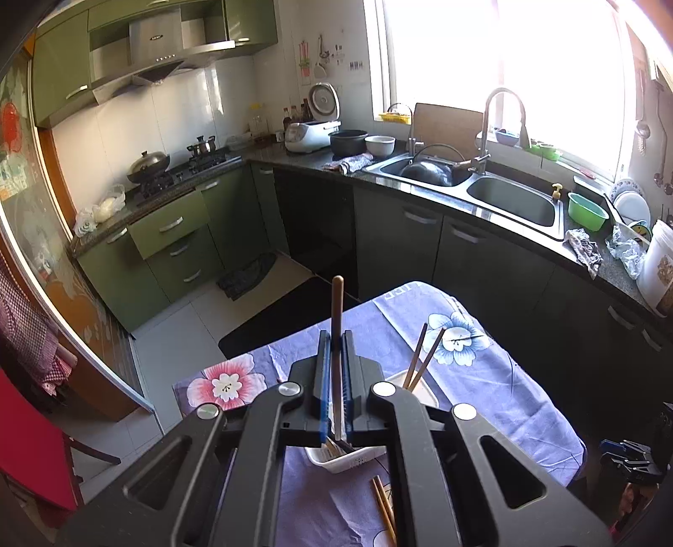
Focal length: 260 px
Where along the depth axis is the brown chopstick at pixel column 337, row 312, counting from the camera (centimeters)? No need to be exact. Answer in a sentence.

The camera is separated from the brown chopstick at pixel column 337, row 312 by 13 cm.

For this image, determine the depth of the white utensil holder at pixel column 349, row 457. (in centimeters) No need to be exact. Answer in a sentence.

The estimated depth of the white utensil holder at pixel column 349, row 457 from the camera is 21 cm.

What's the camera depth reading for the purple floral tablecloth at pixel column 484, row 379 (centimeters)? No need to be exact. Answer in a sentence.

From the lens, the purple floral tablecloth at pixel column 484, row 379 is about 39 cm away.

From this vantage point, how far off is the stove at pixel column 168, row 177 (centimeters)? No need to be exact. Answer in a sentence.

The stove at pixel column 168, row 177 sits 136 cm from the camera.

How far is the surface at column 306, row 226 from me, looking through this camera (centimeters)? No need to be exact. Answer in a sentence.

By my estimate, the surface at column 306, row 226 is 143 cm from the camera.

Between the surface at column 504, row 394 and the double sink at pixel column 475, row 185, which is nearer the lens? Answer in a sentence.

From the camera's viewpoint, the closer of the double sink at pixel column 475, row 185 and the surface at column 504, row 394 is the surface at column 504, row 394.

Is the surface at column 217, row 285 in excess of 130 cm from the lens?

yes

From the brown chopstick at pixel column 337, row 312, how far is the white utensil holder at pixel column 349, row 457 (centimeters)? No need to be exact. Answer in a sentence.

The straight-line distance between the brown chopstick at pixel column 337, row 312 and the white utensil holder at pixel column 349, row 457 is 18 cm.

